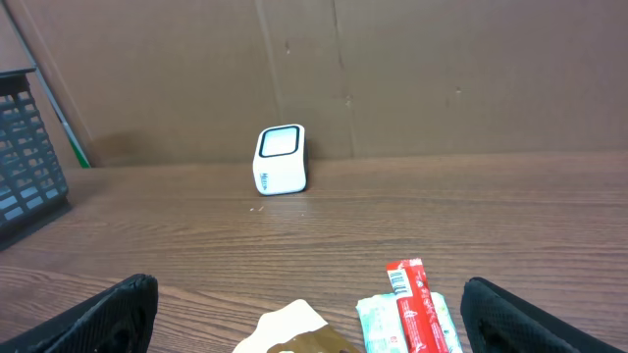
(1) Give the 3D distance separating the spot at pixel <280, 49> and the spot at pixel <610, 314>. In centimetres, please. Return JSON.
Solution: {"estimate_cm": 57}
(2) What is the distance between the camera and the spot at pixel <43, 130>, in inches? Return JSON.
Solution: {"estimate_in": 24}
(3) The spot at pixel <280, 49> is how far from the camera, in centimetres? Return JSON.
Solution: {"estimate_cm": 60}
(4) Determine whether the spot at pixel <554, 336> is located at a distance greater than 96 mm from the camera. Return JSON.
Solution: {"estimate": false}
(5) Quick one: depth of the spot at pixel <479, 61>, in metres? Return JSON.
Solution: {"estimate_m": 0.49}
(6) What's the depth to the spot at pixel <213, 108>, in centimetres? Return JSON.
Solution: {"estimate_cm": 71}
